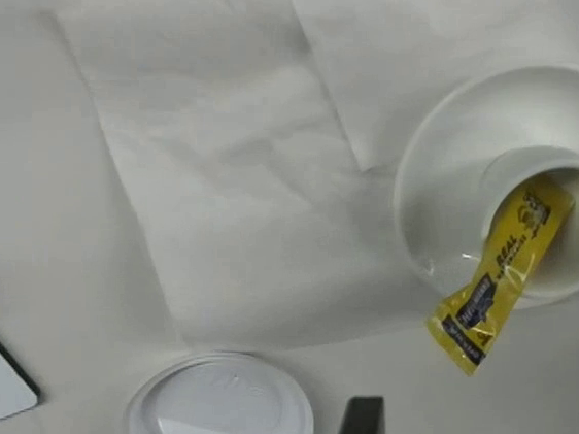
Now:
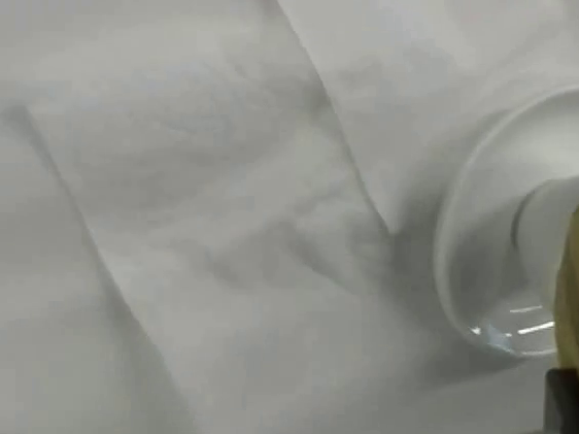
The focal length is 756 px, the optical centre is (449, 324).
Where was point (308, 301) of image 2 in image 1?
[280, 214]
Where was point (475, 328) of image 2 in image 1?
[429, 269]
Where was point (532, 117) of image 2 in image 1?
[497, 84]
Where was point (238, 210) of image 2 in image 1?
[222, 123]
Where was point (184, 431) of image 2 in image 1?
[166, 304]
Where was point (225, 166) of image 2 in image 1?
[213, 83]
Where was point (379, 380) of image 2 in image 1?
[343, 300]
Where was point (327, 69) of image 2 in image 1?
[309, 13]
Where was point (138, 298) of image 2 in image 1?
[132, 181]
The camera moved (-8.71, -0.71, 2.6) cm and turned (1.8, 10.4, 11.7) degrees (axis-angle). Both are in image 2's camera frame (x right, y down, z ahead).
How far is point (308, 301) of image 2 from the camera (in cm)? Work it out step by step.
In image 1: (280, 214)
Lens distortion: small
Corrected for the turn = (280, 214) rotated by (-1.8, -10.4, -11.7) degrees = (112, 285)
Disparity in x = 112 - 308 = -196 px
Pixels from centre = 112 - 449 = -337 px
Depth = (focal length * move right - pixels from centre * move ahead) / disparity = (756 * (-8.71) - (-337) * 2.6) / (-196) = (-6584.76 - (-876.2)) / (-196) = -5708.56 / (-196) = 29.1 cm
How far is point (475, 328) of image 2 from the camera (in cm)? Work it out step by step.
In image 1: (429, 269)
Lens distortion: small
Corrected for the turn = (429, 269) rotated by (-1.8, -10.4, -11.7) degrees = (282, 311)
Disparity in x = 282 - 475 = -193 px
Pixels from centre = 282 - 449 = -167 px
Depth = (focal length * move right - pixels from centre * move ahead) / disparity = (756 * (-8.71) - (-167) * 2.6) / (-193) = (-6584.76 - (-434.2)) / (-193) = -6150.56 / (-193) = 31.9 cm
